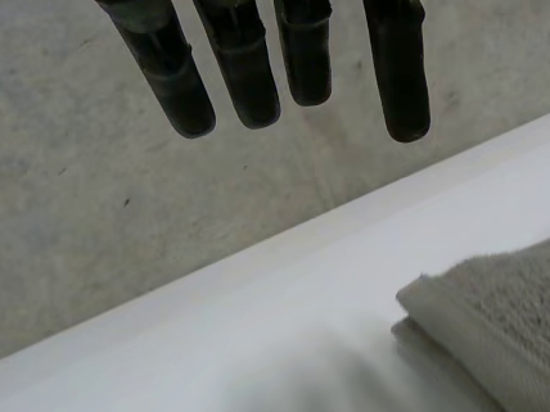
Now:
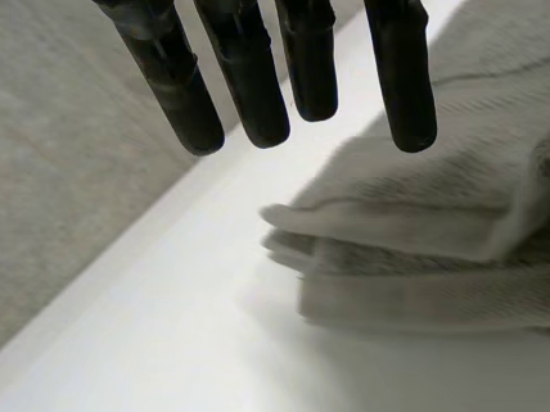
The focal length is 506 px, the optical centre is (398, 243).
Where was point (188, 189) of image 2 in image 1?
[320, 229]
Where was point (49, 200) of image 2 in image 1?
[195, 195]
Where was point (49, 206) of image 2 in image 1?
[193, 200]
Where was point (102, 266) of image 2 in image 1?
[212, 273]
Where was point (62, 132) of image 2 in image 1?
[232, 138]
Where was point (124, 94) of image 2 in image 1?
[299, 121]
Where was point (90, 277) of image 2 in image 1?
[198, 280]
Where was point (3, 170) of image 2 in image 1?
[170, 155]
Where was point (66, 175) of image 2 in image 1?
[219, 177]
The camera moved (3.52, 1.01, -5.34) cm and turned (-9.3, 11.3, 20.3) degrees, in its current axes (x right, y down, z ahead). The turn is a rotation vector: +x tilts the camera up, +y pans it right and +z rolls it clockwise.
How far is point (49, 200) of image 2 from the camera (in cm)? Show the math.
In image 1: (195, 195)
Lens distortion: small
Corrected for the turn = (195, 195) rotated by (9.3, -11.3, -20.3) degrees = (44, 205)
Shift in x = 44 - 49 = -5 px, too small to triangulate
Estimated depth ≈ 55.1 cm
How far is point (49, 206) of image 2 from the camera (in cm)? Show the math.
In image 1: (193, 200)
Lens distortion: small
Corrected for the turn = (193, 200) rotated by (9.3, -11.3, -20.3) degrees = (44, 211)
Shift in x = 44 - 49 = -5 px, too small to triangulate
Estimated depth ≈ 55.1 cm
